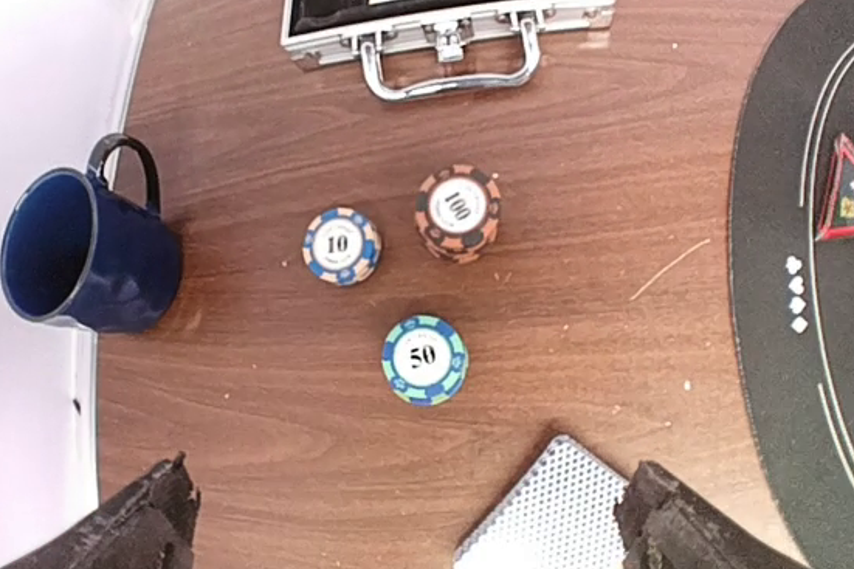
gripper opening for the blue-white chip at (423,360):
4.0 cm
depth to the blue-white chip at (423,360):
24.4 cm
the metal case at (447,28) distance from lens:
28.6 cm
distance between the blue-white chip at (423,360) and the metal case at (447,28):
18.4 cm
